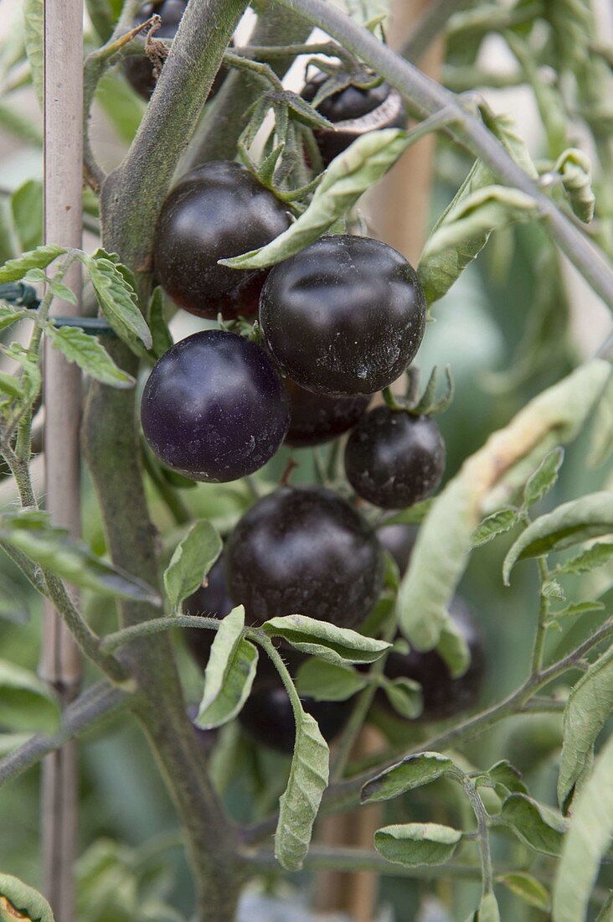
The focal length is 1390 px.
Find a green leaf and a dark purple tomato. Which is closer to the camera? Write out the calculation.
Green leaf: pixel (332, 196), depth ≈ 33.1 cm
Dark purple tomato: pixel (343, 315), depth ≈ 36.6 cm
Compare the depths: 33.1 < 36.6
Closer: green leaf
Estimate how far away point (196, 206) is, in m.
0.395
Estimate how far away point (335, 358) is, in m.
0.371
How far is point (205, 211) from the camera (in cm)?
39.3
